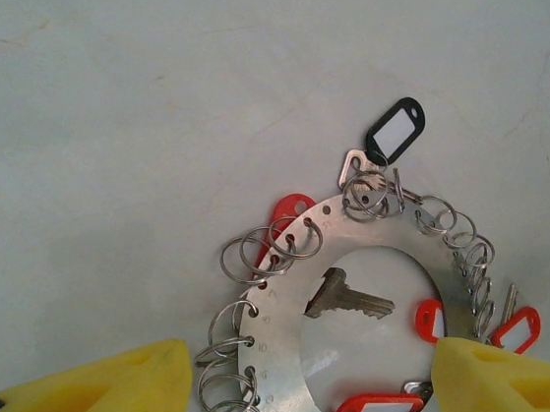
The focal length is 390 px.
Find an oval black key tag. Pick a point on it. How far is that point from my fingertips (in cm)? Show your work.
Where the fingertips would meet: at (311, 357), depth ≈ 9.4 cm
Oval black key tag: at (399, 126), depth ≈ 20.5 cm
Forward = object depth − fingertip depth = 20.5 − 9.4 = 11.1 cm
Right of the fingertips ≈ 4.8 cm
Down from the fingertips ≈ -8.1 cm
Distance = √(forward² + right² + down²) = √(11.1² + 4.8² + (-8.1)²) = 14.6 cm
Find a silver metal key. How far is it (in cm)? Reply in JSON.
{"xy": [335, 295], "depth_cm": 17.4}
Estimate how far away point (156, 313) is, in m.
0.147
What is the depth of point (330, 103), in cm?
18.9
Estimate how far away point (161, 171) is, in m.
0.152
